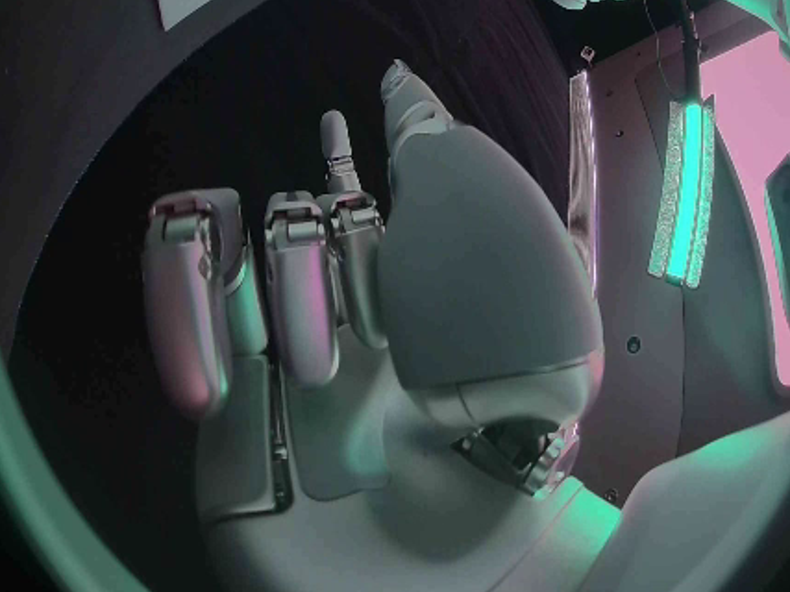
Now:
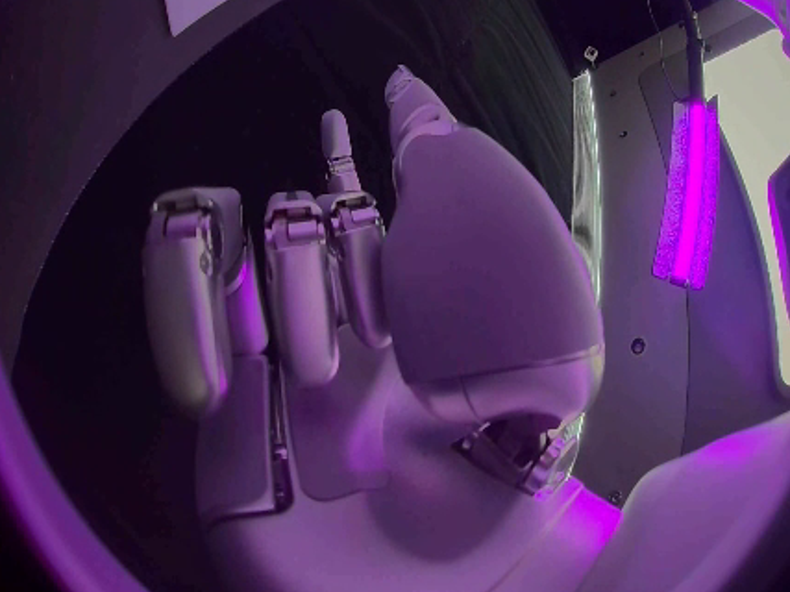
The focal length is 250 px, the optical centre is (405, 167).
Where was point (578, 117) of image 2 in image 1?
[574, 114]
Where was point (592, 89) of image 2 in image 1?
[589, 87]
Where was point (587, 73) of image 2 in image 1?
[584, 72]
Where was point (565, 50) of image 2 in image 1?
[562, 51]
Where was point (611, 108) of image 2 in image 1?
[607, 107]
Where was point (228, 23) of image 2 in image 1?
[221, 18]
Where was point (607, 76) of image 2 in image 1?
[604, 76]
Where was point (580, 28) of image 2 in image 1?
[577, 29]
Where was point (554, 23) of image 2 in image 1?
[551, 22]
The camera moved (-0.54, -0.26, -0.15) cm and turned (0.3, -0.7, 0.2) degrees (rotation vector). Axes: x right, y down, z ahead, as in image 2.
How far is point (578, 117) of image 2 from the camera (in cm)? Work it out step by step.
Same point in image 1: (574, 114)
Lens distortion: too large to triangulate
Depth ≈ 209.4 cm
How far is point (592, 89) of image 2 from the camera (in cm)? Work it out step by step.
Same point in image 1: (589, 87)
Lens distortion: too large to triangulate
Depth ≈ 214.6 cm
